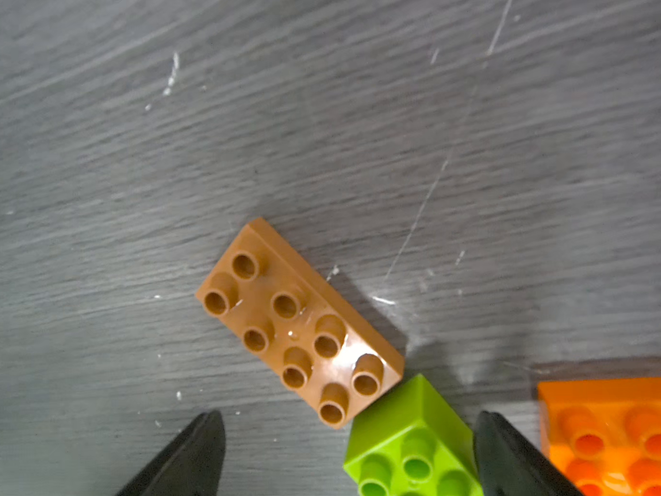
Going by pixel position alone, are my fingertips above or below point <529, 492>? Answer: In the image, the fingertips are above point <529, 492>.
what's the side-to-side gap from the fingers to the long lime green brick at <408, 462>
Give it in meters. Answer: Just about 0.013 m right.
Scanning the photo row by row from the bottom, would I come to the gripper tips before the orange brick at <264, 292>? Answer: Yes.
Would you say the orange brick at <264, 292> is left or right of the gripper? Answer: For the orange brick at <264, 292>, it's left.
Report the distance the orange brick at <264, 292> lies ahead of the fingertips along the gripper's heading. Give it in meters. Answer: 0.019 m forward.
